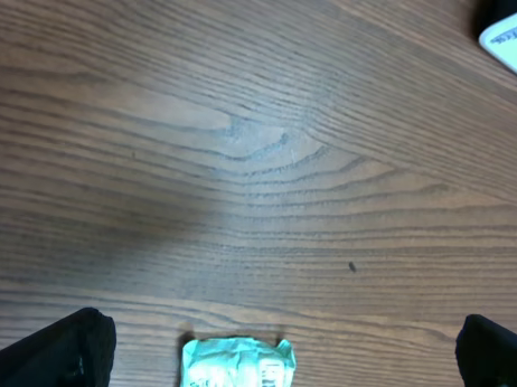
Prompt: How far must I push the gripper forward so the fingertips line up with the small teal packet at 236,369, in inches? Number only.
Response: 3.7

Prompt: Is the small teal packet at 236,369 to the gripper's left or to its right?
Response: left

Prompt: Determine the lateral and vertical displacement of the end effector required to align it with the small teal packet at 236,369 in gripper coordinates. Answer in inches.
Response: 1.1 left, 5.1 down

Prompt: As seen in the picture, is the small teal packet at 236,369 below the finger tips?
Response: yes

